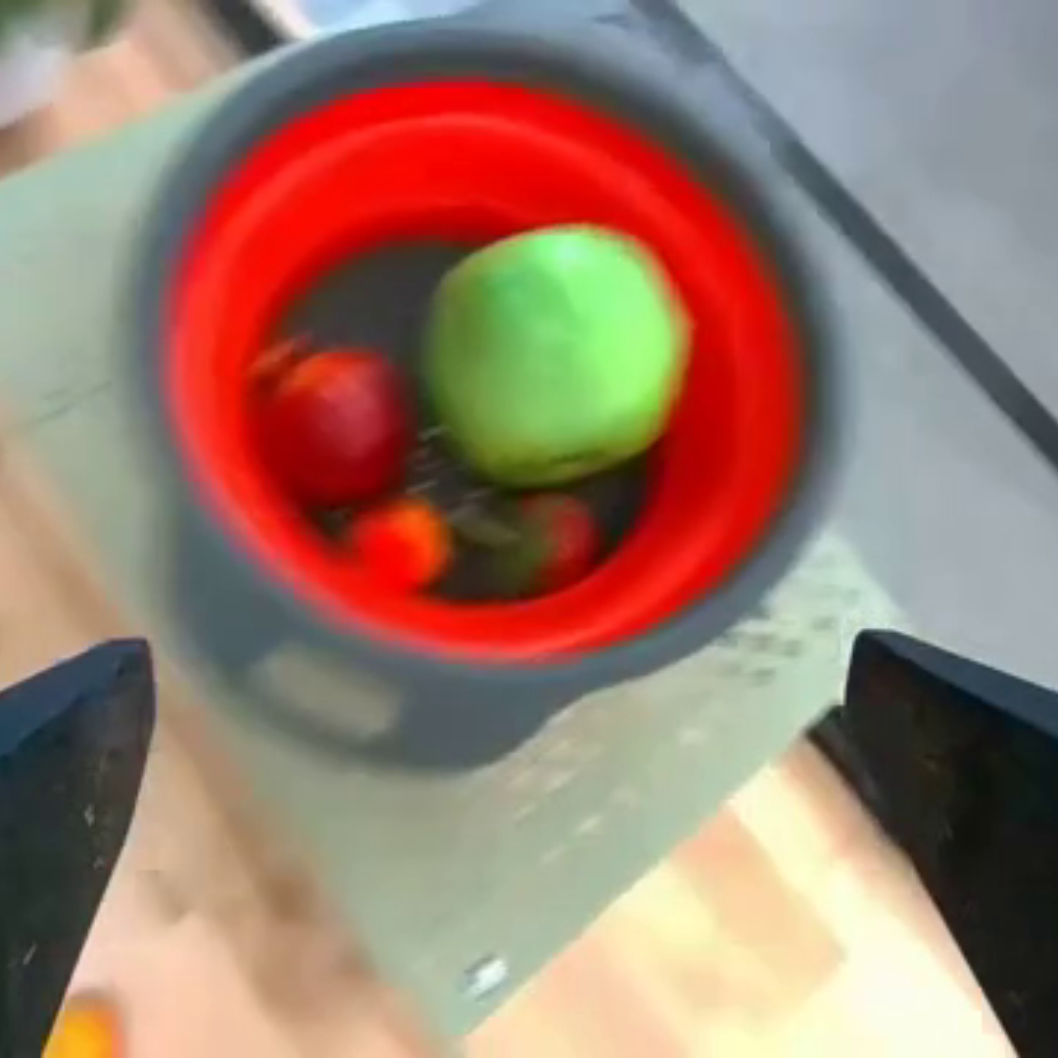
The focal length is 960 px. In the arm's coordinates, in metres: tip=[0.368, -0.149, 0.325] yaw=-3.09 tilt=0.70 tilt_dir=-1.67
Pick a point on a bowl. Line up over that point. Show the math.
Bowl: at (207, 324)
Going straight down, the gripper lands at: (391, 792)
Offset right in the image ~ -0.059 m
Offset up in the image ~ 0.125 m
Image right, in the arm's axes = (cos(yaw), sin(yaw)) = (cos(-3.09), sin(-3.09)) = (-0.999, -0.052)
Image up, in the arm's axes = (-sin(yaw), cos(yaw)) = (0.052, -0.999)
Move = offset right * image right + offset up * image up = -0.059 * (-0.999, -0.052) + 0.125 * (0.052, -0.999) = (0.065, -0.122) m
Target = tip + move = (0.368, -0.149) + (0.065, -0.122) = (0.433, -0.271) m
Length of the move = sqrt(0.065**2 + (-0.122)**2) = 0.138 m
Lined up before moving (within 0.02 m)? 0.138 >= 0.02, so no
